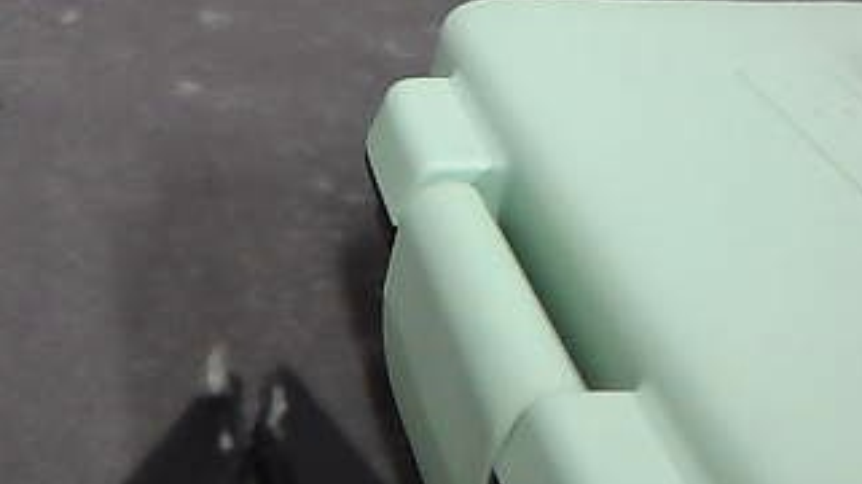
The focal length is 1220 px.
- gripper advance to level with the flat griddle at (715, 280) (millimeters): 106
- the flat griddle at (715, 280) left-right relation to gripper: right
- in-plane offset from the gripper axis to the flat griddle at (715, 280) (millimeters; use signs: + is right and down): 88, 41
